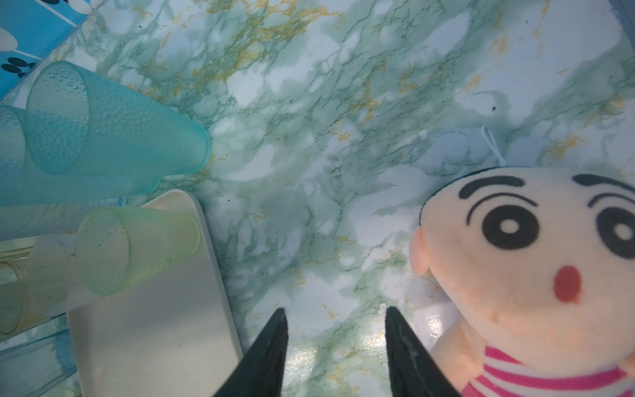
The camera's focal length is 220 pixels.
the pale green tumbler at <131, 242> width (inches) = 2.6
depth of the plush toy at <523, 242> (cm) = 10.5
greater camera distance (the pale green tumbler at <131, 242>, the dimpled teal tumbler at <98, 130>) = pale green tumbler
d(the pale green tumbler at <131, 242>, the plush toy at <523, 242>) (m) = 0.274
